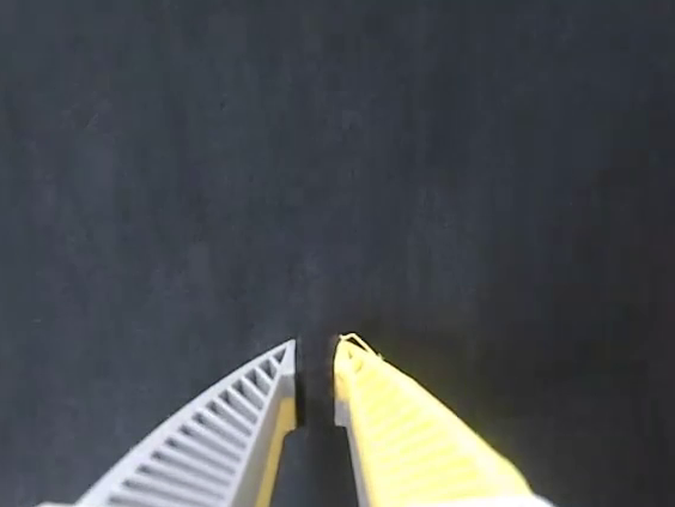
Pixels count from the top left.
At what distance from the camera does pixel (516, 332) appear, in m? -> 0.136 m
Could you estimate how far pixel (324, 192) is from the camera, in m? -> 0.144 m
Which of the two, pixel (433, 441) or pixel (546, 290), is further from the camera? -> pixel (546, 290)
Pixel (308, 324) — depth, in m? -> 0.139 m
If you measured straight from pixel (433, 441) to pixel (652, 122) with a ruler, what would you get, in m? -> 0.106 m
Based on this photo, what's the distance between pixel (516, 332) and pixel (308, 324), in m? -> 0.052 m
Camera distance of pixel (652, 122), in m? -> 0.142 m
